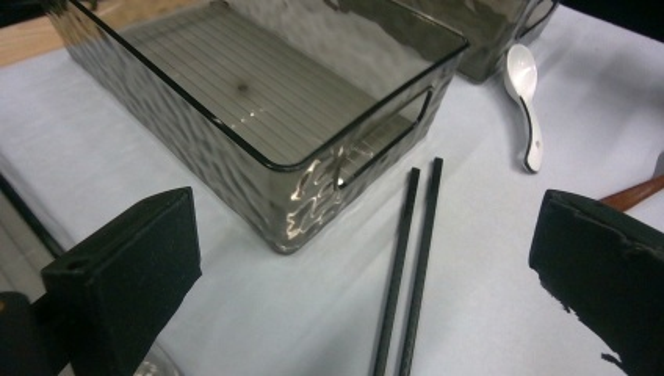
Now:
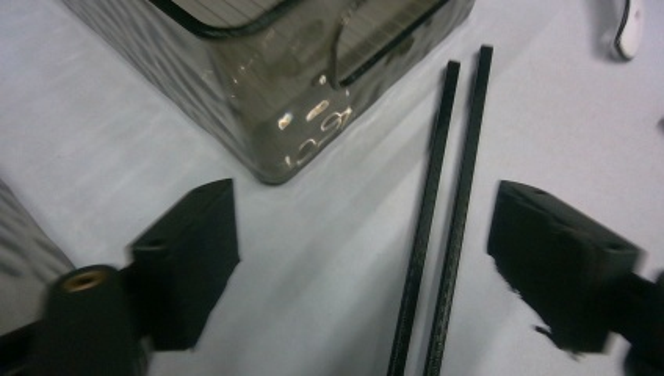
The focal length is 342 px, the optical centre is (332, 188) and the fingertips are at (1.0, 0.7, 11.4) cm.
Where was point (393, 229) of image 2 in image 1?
[373, 290]
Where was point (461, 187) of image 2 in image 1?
[420, 260]
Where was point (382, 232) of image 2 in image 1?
[365, 292]
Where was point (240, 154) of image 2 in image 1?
[263, 231]
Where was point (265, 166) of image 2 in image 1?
[285, 242]
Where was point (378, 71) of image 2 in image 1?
[363, 176]
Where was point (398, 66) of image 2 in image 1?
[377, 170]
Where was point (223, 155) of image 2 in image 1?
[246, 230]
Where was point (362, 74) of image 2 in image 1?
[353, 179]
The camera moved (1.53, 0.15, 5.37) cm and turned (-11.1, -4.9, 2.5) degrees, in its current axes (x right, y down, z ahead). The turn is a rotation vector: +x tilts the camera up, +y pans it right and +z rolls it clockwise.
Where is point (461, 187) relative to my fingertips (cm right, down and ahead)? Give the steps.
Same point in image 1: (420, 260)
Lens distortion: small
With the camera's turn undone = (420, 260) rotated by (11.1, 4.9, -2.5) degrees = (452, 189)
Shift in x = 452 - 461 = -9 px, too small to triangulate
Estimated depth ~ 14.0 cm
Right of the camera = (x - centre x) * depth / focal length = (461 - 332) * 14.0 / 342 = 5.3 cm
Down from the camera = (y - centre y) * depth / focal length = (187 - 188) * 14.0 / 342 = 0.0 cm
From the fingertips = (right, down, depth) - fingertips = (5.3, 0.0, 14.0) - (1.0, 0.7, 11.4) = (4.3, -0.7, 2.6) cm
Would closing now pinch that exact spot? no
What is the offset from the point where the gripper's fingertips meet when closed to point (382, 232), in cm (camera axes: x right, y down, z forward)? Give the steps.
Same point in image 1: (365, 292)
Lens distortion: small
With the camera's turn undone = (365, 292) rotated by (11.1, 4.9, -2.5) degrees = (396, 222)
Shift in x = 396 - 382 = 14 px
Pixels from centre = 396 - 332 = 64 px
Depth = (focal length * move right - pixels from centre * move ahead) / shift = (342 * 1.53 - 64 * 5.37) / 14 = (523.26 - 343.68) / 14 = 179.58 / 14 = 12.8 cm
Right of the camera = (x - centre x) * depth / focal length = (382 - 332) * 12.8 / 342 = 1.9 cm
Down from the camera = (y - centre y) * depth / focal length = (232 - 188) * 12.8 / 342 = 1.6 cm
From the fingertips = (right, down, depth) - fingertips = (1.9, 1.6, 12.8) - (1.0, 0.7, 11.4) = (0.9, 0.9, 1.4) cm
Would closing now pinch that exact spot? maybe
